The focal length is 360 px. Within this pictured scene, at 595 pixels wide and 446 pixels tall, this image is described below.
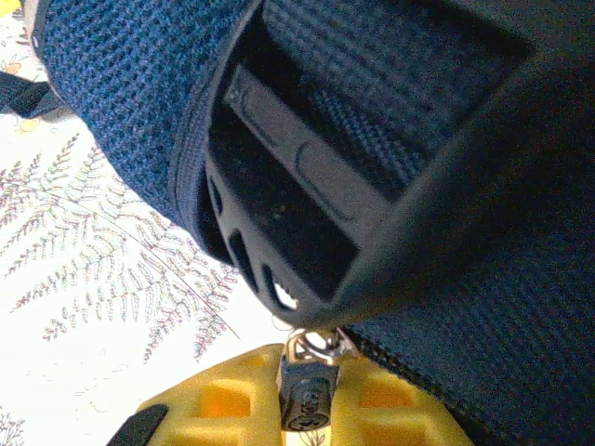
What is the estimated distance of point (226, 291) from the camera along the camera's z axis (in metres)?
0.130

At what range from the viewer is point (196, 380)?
0.233 feet

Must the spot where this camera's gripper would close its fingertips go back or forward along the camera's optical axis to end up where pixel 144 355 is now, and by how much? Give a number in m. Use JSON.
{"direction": "forward", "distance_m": 0.032}

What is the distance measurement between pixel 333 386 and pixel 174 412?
0.096ft

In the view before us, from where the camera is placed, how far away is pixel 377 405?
0.071 m

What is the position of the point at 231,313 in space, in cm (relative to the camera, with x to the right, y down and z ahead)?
(-2.4, 3.1, 12.6)

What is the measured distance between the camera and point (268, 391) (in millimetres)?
70

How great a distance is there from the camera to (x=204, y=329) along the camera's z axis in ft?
0.411

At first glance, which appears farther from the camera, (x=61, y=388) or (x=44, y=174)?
(x=44, y=174)

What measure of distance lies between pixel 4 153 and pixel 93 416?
5.88 inches

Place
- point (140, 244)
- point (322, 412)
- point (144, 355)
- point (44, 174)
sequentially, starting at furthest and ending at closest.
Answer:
1. point (44, 174)
2. point (140, 244)
3. point (144, 355)
4. point (322, 412)

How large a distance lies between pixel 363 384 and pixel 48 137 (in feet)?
0.652

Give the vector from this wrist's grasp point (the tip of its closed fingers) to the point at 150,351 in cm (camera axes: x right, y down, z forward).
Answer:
(-5.4, 0.9, 3.2)

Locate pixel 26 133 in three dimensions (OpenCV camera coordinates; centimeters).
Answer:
(-14.6, -4.8, 19.2)

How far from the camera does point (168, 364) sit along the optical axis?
0.122 meters

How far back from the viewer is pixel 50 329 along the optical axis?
137mm

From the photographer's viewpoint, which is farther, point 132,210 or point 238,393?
point 132,210

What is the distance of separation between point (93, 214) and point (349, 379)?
0.136 metres

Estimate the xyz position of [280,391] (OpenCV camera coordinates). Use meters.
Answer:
(-0.004, 0.032, 0.069)

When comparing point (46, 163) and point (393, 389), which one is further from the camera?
point (46, 163)

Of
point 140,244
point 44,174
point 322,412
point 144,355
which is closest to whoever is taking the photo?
point 322,412

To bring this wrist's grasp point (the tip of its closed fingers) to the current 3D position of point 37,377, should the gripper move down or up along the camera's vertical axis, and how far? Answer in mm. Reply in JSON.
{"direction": "down", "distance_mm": 21}

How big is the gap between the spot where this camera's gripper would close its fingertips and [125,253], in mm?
91

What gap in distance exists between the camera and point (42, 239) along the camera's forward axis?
15.8 cm

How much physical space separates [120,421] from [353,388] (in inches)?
3.53

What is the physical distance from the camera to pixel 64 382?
0.127m
